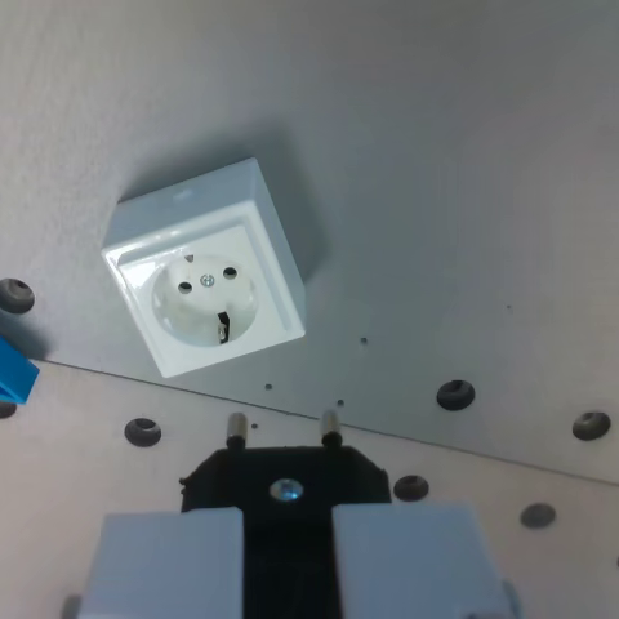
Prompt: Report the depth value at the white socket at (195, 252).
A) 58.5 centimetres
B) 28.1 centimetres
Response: B

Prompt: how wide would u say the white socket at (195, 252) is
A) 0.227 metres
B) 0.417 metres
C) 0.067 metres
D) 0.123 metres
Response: C

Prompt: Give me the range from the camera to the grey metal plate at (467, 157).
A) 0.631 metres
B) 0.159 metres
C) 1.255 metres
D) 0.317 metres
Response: D

